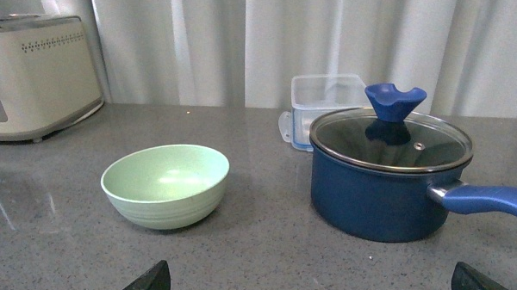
Operator: Moving the blue knob the greatest distance sideways to touch a side border, which border, left or right, would it touch?
Robot: left
Operator: Because of the blue knob, which side of the frame is the risky lane, left or right?
Robot: right
Operator: If the camera panned left, would the pot at pixel (370, 194)'s distance from the centre of the view grow?
Robot: yes
Operator: The green bowl at pixel (167, 187) never gets reached by a sideways scan starting at the image centre if the scan goes which way, right or left?
Robot: right
Operator: Does a leftward nudge carry the pot at pixel (370, 194) toward the centre or away from the centre of the image?
Robot: toward the centre
